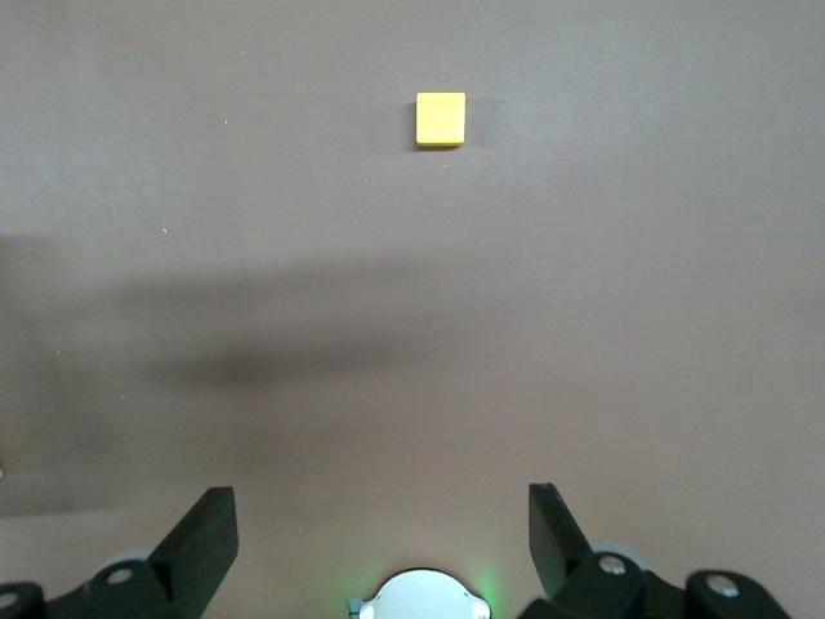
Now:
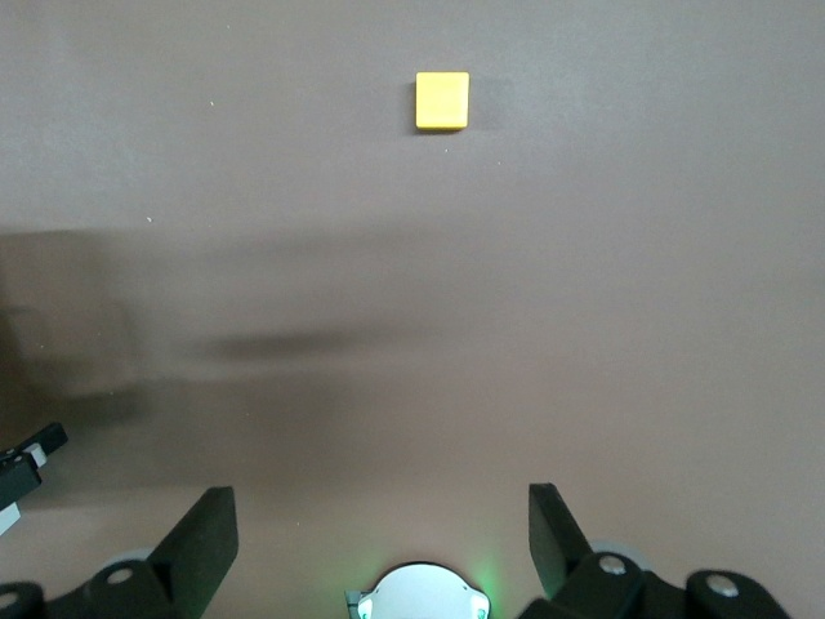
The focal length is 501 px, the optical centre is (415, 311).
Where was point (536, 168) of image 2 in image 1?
[530, 181]
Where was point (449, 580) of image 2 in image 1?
[450, 587]
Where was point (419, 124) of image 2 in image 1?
[419, 140]
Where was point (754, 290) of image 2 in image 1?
[741, 298]
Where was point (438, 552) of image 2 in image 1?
[439, 558]
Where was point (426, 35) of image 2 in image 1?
[425, 59]
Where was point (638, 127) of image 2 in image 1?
[625, 143]
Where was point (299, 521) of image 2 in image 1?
[302, 527]
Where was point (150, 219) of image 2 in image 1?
[165, 230]
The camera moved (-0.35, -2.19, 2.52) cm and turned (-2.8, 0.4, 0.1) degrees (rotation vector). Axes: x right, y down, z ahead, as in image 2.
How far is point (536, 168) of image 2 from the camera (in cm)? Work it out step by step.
Same point in image 1: (530, 181)
Lens distortion: small
With the camera's turn undone = (530, 181) rotated by (2.8, -0.4, -0.1) degrees = (528, 155)
Parallax in y = 155 - 168 = -13 px
Pixels from centre = 155 - 311 = -156 px
Depth = (focal length * move down - pixels from centre * move ahead) / parallax = (501 * (-2.19) - (-156) * 2.52) / (-13) = (-1097.19 - (-393.12)) / (-13) = -704.07 / (-13) = 54.2 cm
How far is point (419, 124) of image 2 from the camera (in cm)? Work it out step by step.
Same point in image 1: (419, 140)
Lens distortion: small
With the camera's turn undone = (419, 140) rotated by (2.8, -0.4, -0.1) degrees = (415, 112)
Parallax in y = 112 - 124 = -12 px
Pixels from centre = 112 - 311 = -199 px
Depth = (focal length * move down - pixels from centre * move ahead) / parallax = (501 * (-2.19) - (-199) * 2.52) / (-12) = (-1097.19 - (-501.48)) / (-12) = -595.71 / (-12) = 49.6 cm
